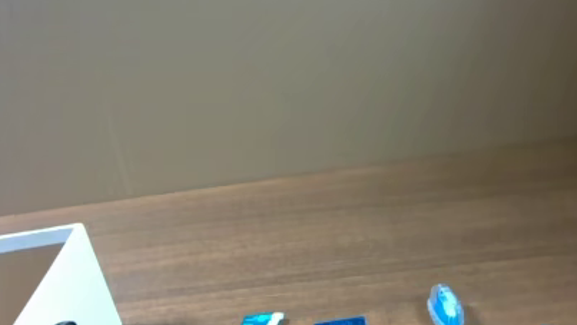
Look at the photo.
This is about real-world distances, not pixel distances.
Prompt: How far is the spot at pixel 131,82 to the spot at pixel 264,199?
Response: 213mm.

Prompt: If I drew a straight line from the spot at pixel 27,15 to the spot at pixel 123,22, how long would it be?
Response: 103mm.

Prompt: From where this photo was taken, how far away is the spot at pixel 27,15?
Response: 537mm.

Prompt: What's the distance to the spot at pixel 328,162 from the camera position?
Response: 623mm.

Prompt: Would you say the spot at pixel 264,199 sits under 300mm away from the camera?
Response: Nope.

Prompt: How far does the camera sit from the spot at pixel 23,83?
Response: 572mm.

